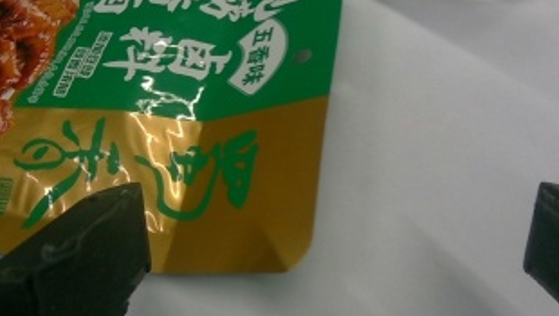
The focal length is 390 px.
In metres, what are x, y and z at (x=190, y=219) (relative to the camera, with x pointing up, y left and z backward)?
(-0.021, 0.030, -0.133)

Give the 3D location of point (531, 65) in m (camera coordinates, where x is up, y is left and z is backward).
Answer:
(0.038, -0.105, -0.158)

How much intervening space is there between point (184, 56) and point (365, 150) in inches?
3.38

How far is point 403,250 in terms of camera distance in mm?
124

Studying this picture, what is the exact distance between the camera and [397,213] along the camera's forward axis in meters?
0.131

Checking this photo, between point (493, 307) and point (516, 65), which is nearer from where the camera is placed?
point (493, 307)

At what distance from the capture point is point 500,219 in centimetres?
12.5

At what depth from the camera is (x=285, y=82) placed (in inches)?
5.62

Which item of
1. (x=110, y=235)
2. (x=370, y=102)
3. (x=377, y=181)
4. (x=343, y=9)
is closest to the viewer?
(x=110, y=235)

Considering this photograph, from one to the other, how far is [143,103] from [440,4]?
143 millimetres

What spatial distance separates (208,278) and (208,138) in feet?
0.168

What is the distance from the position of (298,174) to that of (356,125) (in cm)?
4.7

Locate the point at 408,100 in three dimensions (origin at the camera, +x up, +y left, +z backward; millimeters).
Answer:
(23, -52, -157)

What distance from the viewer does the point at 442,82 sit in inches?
6.29

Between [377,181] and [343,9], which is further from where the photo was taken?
[343,9]

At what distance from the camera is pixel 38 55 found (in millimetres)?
181

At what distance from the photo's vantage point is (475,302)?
0.113 metres

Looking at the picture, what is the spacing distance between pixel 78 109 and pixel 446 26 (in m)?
0.162

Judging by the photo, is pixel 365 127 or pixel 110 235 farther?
pixel 365 127

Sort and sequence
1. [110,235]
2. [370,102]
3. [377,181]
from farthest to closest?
1. [370,102]
2. [377,181]
3. [110,235]

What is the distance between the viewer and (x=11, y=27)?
0.645ft

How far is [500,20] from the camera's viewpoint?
175 millimetres

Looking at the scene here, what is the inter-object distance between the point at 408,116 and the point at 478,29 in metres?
0.060
